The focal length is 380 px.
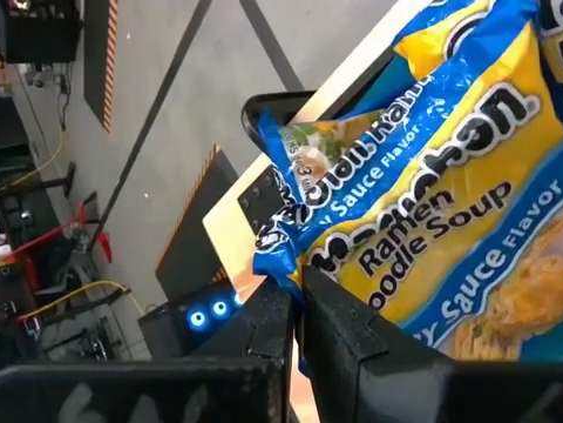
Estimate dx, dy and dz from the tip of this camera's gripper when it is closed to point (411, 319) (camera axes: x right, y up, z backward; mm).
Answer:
(38, -15, -15)

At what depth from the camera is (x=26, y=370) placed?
34mm

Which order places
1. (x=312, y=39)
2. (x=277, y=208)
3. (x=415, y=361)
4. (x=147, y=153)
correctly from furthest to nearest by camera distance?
(x=147, y=153) → (x=312, y=39) → (x=277, y=208) → (x=415, y=361)

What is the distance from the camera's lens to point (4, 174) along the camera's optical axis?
4123 millimetres

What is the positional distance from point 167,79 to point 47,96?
232.6 cm

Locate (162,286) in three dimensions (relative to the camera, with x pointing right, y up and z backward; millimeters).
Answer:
(-887, -554, -2773)

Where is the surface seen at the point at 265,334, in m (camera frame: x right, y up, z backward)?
(-0.003, -0.021, -0.066)

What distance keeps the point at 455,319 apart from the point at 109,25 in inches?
107.58

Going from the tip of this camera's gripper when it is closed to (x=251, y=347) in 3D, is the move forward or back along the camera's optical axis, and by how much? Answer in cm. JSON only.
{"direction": "back", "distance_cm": 4.8}

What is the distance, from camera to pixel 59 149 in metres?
3.756

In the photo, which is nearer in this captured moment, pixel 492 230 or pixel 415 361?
pixel 415 361

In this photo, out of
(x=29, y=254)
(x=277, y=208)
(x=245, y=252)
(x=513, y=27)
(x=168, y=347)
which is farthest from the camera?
(x=29, y=254)

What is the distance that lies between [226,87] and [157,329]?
3.574ft

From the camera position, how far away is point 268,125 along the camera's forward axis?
0.159 metres

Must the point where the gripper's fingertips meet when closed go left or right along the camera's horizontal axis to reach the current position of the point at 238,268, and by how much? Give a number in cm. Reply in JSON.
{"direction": "left", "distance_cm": 5.0}

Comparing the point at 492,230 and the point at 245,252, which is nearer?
the point at 492,230

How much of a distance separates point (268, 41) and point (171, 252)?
1.562 metres

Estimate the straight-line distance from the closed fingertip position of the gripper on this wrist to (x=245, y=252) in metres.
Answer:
0.275

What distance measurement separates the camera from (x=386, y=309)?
122 mm

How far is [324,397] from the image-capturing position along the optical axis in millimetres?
78

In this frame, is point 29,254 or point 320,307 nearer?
point 320,307

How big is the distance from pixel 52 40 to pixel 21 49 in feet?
0.712

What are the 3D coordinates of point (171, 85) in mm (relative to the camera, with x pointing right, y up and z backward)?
(-580, 664, -1976)

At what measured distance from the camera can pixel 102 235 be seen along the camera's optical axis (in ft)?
11.297

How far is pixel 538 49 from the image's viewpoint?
12.1 cm

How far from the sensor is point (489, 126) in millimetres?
113

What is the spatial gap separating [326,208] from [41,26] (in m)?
3.155
